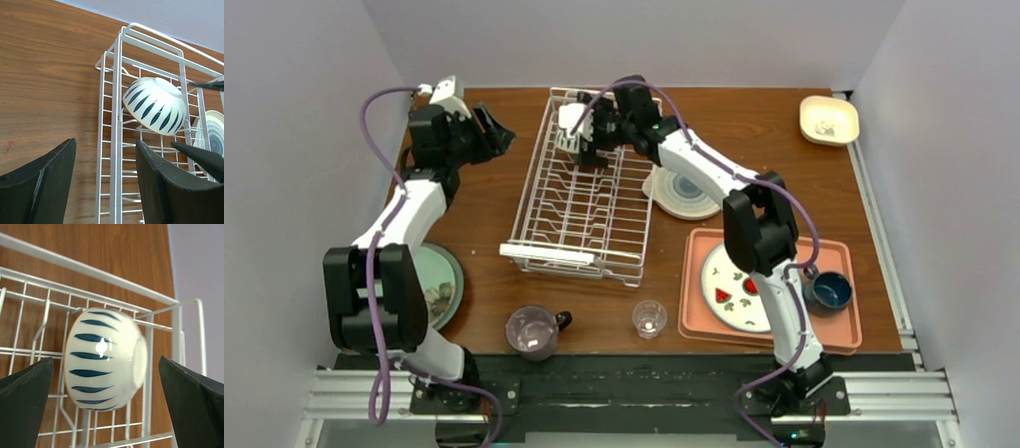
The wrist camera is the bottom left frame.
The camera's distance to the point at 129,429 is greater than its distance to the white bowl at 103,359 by 156 mm.
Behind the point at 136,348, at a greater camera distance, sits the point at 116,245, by 176 mm.
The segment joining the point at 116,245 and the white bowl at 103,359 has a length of 276 mm.
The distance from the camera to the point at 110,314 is 174 mm.
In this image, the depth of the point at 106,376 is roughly 152 mm.
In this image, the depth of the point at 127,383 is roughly 164 mm.
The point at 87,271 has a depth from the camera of 186 mm.
